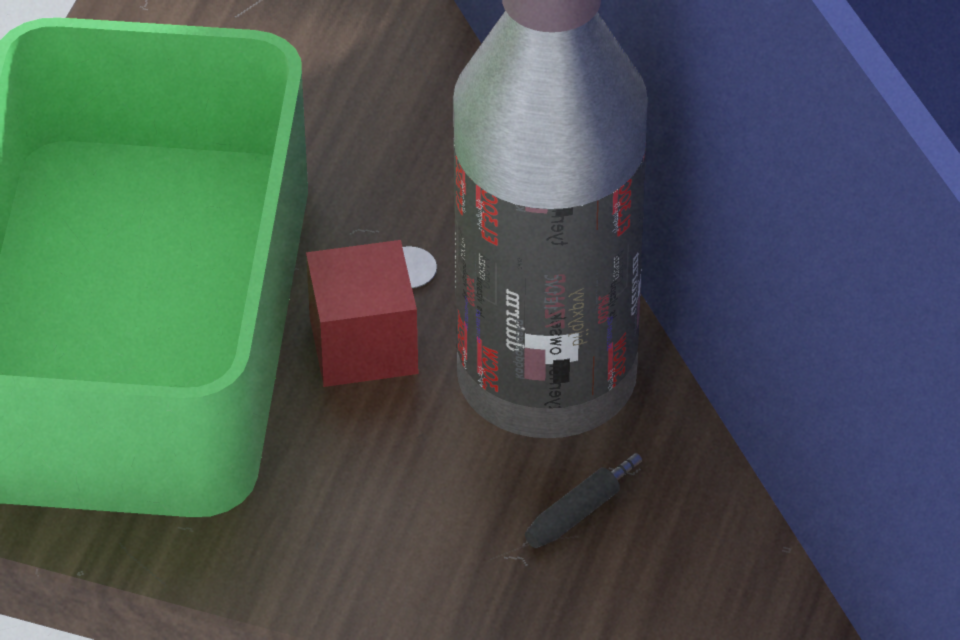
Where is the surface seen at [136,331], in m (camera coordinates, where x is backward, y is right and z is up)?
(-1.294, -0.116, -0.004)

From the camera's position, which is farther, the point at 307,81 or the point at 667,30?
the point at 307,81

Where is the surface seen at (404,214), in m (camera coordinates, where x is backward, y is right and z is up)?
(-1.334, -0.026, 0.037)

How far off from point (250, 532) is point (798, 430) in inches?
7.10

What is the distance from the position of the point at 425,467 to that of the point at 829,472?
0.469 ft

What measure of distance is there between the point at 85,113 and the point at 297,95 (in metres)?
0.093

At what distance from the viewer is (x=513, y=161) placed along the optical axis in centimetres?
117.3

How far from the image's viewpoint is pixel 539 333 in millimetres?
1228

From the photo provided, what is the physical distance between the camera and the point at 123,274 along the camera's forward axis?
1.312 meters

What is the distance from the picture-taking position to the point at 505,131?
1.171 m

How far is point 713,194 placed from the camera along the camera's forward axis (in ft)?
3.972

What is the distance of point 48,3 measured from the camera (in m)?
2.515

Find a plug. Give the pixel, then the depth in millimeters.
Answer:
(578, 503), 1235 millimeters

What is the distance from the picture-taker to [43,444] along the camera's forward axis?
4.014 ft

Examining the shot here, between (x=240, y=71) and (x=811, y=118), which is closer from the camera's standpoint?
(x=811, y=118)

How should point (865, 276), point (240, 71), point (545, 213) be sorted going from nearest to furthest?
point (865, 276), point (545, 213), point (240, 71)

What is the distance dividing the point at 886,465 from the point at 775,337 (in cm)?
7.3

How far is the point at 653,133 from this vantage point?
124.6cm
